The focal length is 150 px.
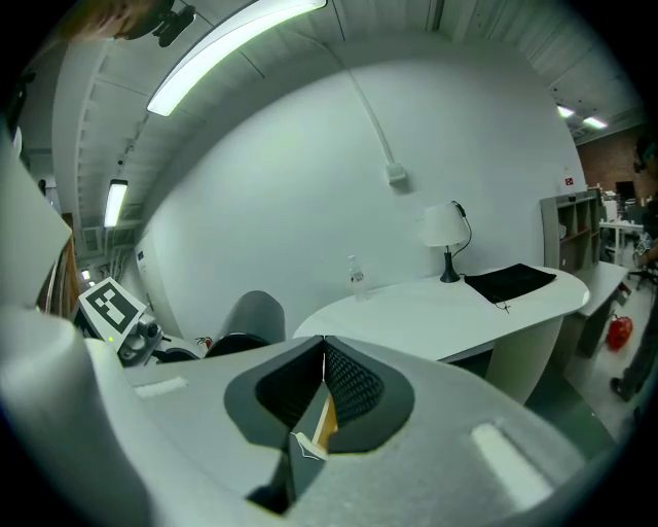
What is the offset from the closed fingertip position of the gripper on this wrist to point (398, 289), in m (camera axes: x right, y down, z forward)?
(0.362, 0.084, 0.622)

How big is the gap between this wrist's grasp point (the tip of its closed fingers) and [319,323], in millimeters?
578

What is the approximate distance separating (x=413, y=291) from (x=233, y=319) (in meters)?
0.73

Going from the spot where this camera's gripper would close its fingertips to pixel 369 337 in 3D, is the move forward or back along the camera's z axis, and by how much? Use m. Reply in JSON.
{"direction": "forward", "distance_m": 0.356}

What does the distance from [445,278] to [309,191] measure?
2.736 feet

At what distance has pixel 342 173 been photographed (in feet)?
2.51

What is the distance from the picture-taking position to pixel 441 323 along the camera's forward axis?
0.40 meters

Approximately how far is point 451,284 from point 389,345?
44.5 centimetres

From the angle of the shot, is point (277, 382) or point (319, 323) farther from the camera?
point (319, 323)

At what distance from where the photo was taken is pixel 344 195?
30.95 inches

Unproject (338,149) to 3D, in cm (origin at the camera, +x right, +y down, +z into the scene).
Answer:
(6.4, -61.5, 74.5)

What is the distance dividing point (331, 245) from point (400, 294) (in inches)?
17.26

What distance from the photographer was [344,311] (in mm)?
689

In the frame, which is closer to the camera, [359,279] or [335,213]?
[359,279]

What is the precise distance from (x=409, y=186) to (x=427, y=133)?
13.18 inches

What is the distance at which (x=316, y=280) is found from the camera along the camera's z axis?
36.23 inches

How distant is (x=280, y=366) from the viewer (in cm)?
6.2

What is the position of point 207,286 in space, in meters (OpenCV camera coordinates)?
(-1.122, 0.230, 1.242)

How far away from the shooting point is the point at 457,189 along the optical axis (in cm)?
62.0

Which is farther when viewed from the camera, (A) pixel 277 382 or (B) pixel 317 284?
(B) pixel 317 284

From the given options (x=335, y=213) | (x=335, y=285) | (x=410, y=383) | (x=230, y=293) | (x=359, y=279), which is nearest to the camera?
(x=410, y=383)

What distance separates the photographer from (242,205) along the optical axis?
0.97 meters

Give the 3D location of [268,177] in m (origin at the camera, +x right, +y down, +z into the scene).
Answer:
(-0.367, -0.535, 0.882)

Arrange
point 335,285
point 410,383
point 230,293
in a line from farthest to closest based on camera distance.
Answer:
1. point 230,293
2. point 335,285
3. point 410,383

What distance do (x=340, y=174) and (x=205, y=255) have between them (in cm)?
129.1

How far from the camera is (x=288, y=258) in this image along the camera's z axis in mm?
945

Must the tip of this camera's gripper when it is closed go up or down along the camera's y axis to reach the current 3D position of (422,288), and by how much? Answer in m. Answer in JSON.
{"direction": "down", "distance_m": 0.071}
